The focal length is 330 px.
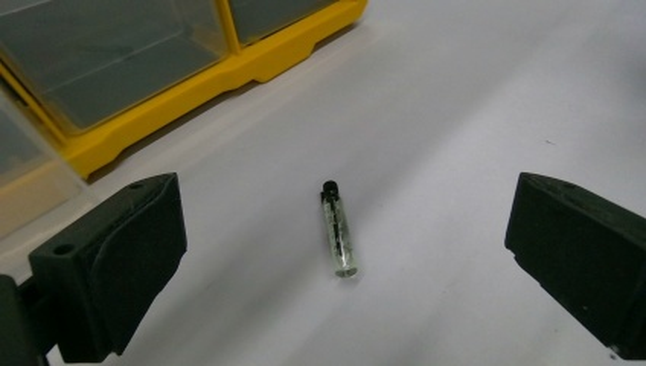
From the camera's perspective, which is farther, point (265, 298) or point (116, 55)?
point (116, 55)

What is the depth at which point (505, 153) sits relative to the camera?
192 mm

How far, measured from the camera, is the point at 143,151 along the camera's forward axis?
211 millimetres

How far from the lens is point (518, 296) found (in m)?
0.14

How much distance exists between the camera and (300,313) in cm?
13.9

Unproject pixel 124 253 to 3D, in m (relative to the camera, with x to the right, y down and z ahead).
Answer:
(-0.042, 0.015, 0.069)

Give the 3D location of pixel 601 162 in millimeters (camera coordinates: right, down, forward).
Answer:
(156, -12, 184)

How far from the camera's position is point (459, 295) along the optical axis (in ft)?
0.46

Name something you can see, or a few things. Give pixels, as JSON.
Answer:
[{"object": "small glass vial", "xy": [338, 232]}]

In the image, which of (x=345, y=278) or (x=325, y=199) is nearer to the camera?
(x=345, y=278)

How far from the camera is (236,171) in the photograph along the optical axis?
19.5cm

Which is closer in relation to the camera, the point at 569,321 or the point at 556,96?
the point at 569,321

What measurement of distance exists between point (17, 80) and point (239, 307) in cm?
14.8

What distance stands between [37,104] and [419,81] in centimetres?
23.2

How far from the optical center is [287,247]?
16.0cm

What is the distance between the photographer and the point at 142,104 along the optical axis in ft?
0.67

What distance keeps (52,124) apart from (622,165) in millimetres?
310

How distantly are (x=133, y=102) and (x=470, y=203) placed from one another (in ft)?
0.67
